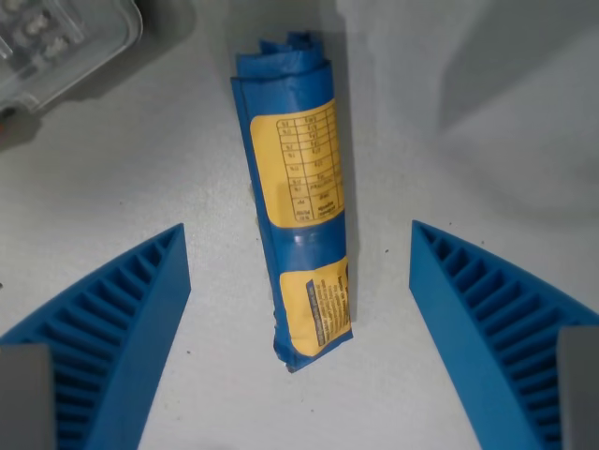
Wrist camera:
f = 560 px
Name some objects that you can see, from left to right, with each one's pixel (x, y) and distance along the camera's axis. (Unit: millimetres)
clear plastic container: [47, 47], 209 mm
rolled blue plastic package: [284, 99], 214 mm

